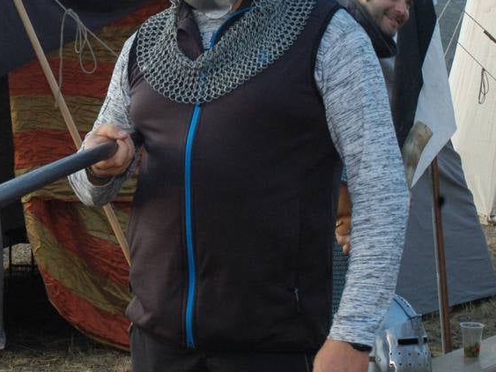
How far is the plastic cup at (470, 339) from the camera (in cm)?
309.6
